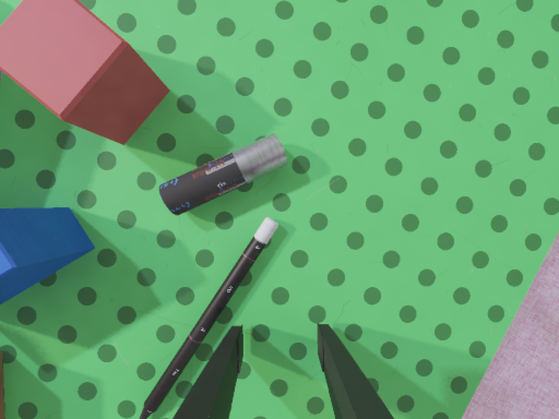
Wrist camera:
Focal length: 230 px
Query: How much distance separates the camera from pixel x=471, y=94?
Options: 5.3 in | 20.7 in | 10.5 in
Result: 5.3 in
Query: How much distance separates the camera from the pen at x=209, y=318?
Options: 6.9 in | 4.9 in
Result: 4.9 in
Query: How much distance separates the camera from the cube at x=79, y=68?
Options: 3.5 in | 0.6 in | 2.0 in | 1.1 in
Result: 3.5 in
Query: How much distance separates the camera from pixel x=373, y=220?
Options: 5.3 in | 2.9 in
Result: 5.3 in
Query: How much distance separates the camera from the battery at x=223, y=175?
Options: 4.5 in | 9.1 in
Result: 4.5 in
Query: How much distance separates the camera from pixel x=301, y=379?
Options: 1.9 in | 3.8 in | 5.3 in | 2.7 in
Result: 5.3 in
